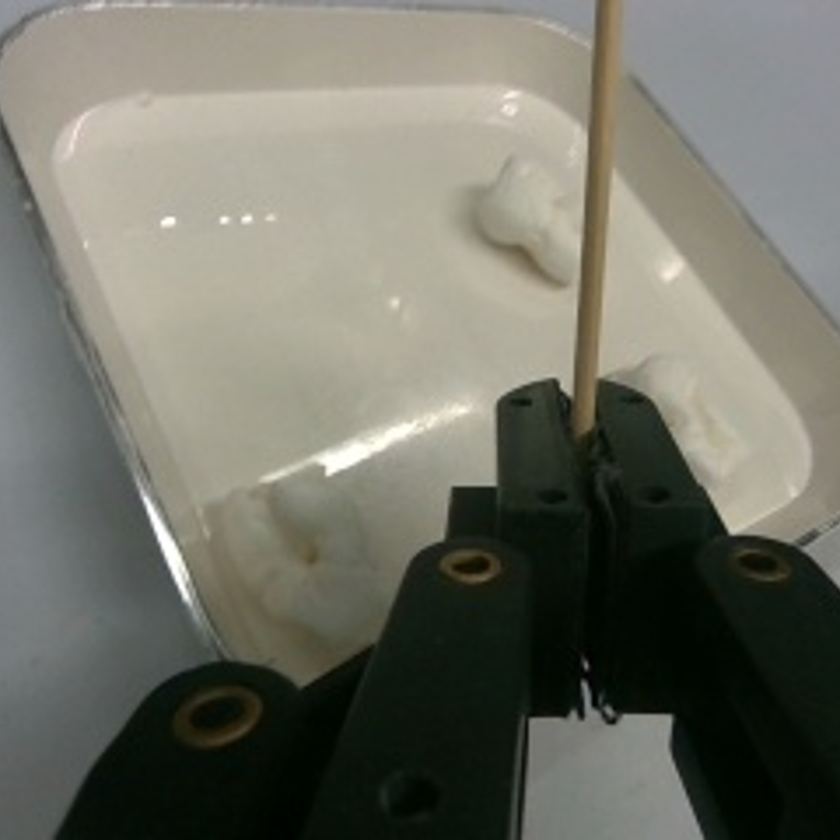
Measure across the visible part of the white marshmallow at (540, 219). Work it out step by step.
Real span ≈ 1.6 cm
Endpoints: (524, 245), (562, 186)
Apparent span = √((562 - 524)² + (245 - 186)²) = 70 px
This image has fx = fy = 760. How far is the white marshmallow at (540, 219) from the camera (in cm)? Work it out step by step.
Distance = focal length × real span / apparent span = 760 × 1.6 / 70 = 17.4 cm
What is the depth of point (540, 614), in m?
0.08
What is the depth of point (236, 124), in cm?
16.2
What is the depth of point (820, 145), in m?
0.26
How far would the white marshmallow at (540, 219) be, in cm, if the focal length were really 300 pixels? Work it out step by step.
Distance = focal length × real span / apparent span = 300 × 1.6 / 70 = 6.9 cm
